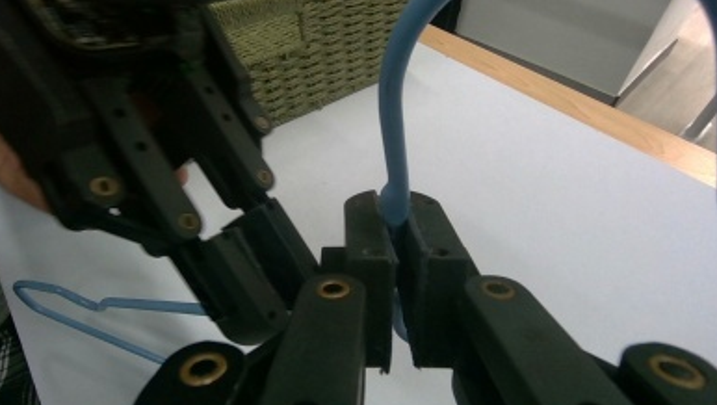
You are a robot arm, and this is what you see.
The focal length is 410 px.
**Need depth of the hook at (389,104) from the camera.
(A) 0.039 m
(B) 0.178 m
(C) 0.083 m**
C

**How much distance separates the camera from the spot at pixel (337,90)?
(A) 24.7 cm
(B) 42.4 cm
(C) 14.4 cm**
B

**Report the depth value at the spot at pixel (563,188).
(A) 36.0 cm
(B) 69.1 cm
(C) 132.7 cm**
A

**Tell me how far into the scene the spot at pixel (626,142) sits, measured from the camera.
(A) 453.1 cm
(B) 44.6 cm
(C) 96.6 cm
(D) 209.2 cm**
B

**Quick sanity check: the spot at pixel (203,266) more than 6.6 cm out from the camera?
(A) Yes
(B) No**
A

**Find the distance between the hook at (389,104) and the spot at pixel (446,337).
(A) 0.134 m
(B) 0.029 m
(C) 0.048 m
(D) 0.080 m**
C

